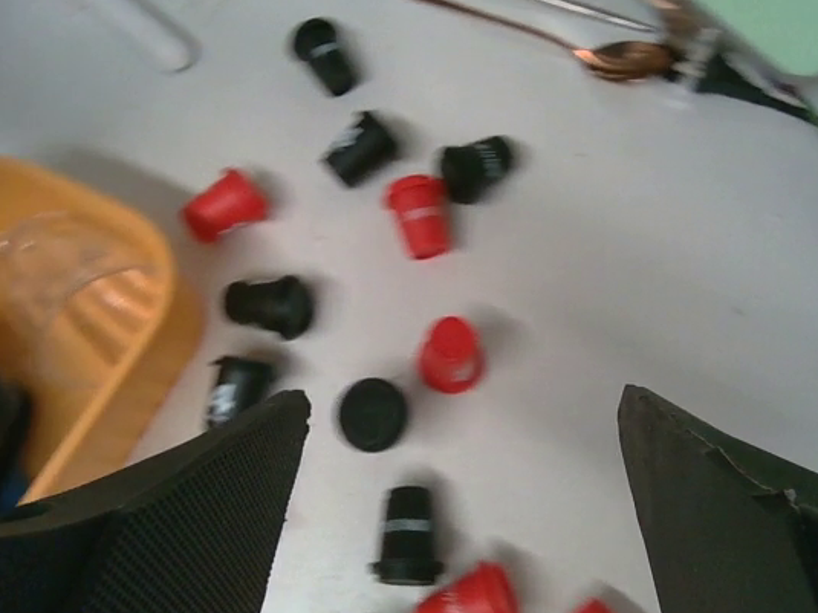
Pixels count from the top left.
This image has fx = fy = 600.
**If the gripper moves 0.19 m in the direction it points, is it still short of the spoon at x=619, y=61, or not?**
Yep.

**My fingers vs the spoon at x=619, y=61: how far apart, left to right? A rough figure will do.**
0.11 m to the right, more or less.

